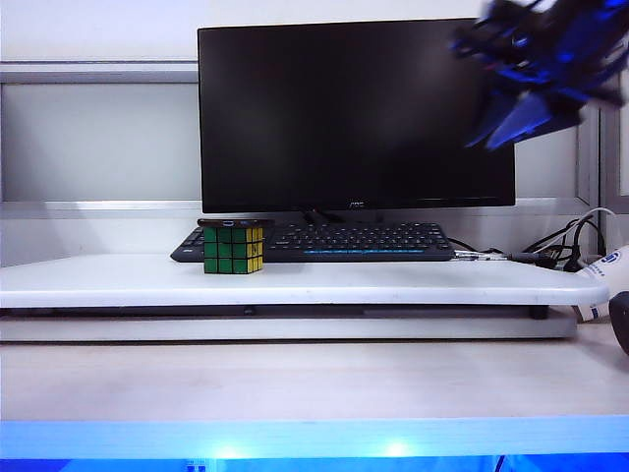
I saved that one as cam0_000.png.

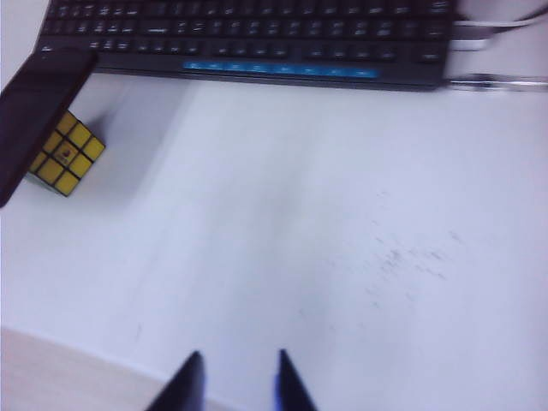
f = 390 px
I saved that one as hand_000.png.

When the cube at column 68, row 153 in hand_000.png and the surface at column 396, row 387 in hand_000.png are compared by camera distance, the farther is the cube at column 68, row 153 in hand_000.png.
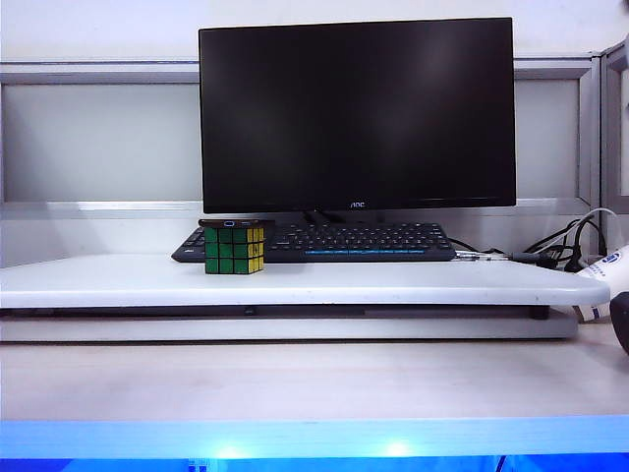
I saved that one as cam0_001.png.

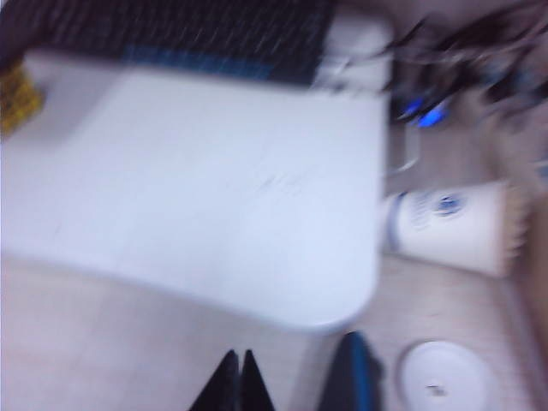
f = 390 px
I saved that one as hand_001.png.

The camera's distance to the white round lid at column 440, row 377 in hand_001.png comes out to 30cm.
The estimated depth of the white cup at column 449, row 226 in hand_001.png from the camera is 30cm.
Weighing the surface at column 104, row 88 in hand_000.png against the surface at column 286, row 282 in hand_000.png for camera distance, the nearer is the surface at column 286, row 282 in hand_000.png.
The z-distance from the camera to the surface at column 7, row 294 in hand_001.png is 34cm.
